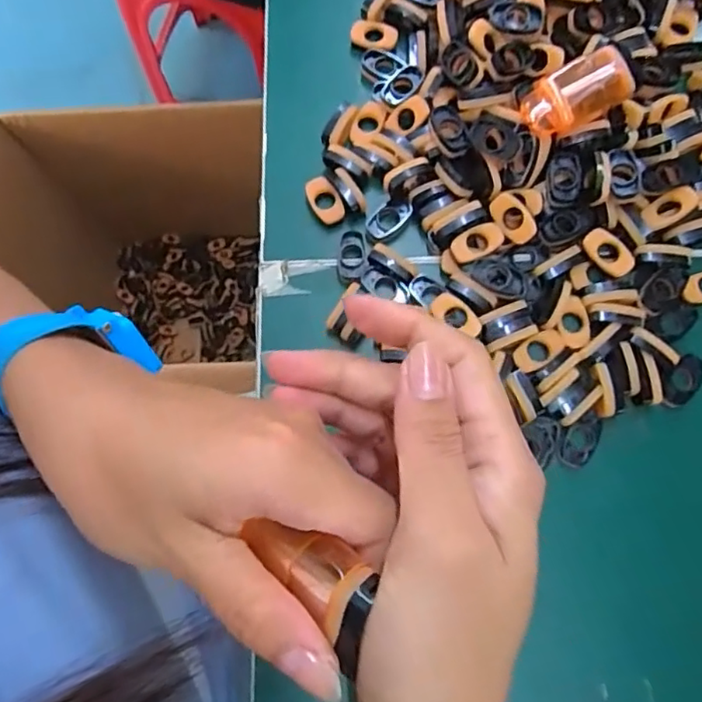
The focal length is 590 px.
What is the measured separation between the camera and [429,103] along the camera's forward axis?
1.264ft

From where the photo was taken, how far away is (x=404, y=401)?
0.567 feet

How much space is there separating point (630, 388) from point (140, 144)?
2.270 feet

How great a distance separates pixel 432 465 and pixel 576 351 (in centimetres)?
22.6

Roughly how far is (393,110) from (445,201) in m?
0.076

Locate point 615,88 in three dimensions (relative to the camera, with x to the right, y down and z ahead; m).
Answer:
(0.160, -0.159, 0.359)

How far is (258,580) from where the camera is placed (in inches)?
6.27

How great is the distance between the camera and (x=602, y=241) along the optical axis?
36.5cm

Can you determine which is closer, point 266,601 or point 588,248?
point 266,601

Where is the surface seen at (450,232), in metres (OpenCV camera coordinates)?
(0.061, -0.072, 0.362)

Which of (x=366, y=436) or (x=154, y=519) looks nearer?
(x=154, y=519)

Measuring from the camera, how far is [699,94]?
39.6 cm

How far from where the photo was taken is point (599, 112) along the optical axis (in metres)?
0.361

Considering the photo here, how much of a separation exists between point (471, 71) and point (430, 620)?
333mm

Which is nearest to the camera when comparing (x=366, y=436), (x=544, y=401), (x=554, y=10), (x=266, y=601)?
(x=266, y=601)

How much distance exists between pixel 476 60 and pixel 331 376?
0.270m

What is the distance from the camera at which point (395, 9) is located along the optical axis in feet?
1.341

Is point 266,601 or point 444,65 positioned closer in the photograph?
point 266,601

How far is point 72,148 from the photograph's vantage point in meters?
0.784

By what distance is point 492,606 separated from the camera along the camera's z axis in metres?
0.146

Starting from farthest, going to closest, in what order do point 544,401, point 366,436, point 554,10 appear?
point 554,10, point 544,401, point 366,436

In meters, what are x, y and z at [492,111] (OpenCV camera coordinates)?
(0.089, -0.150, 0.371)

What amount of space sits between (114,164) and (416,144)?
1.867 ft
